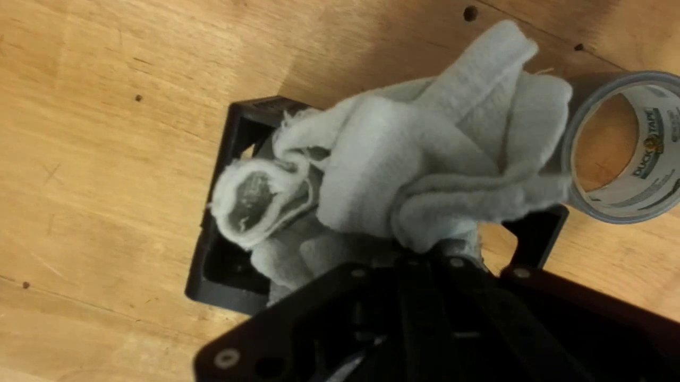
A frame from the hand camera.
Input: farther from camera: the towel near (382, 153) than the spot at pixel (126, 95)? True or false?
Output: False
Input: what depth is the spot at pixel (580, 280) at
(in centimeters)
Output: Roughly 31.1 cm
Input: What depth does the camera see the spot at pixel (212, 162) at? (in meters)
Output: Roughly 0.274 m
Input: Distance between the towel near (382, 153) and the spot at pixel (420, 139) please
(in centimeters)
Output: Roughly 1.3 cm
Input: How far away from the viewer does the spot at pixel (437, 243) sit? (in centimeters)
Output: Roughly 14.0 cm
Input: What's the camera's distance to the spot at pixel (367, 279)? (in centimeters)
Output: Roughly 11.7 cm
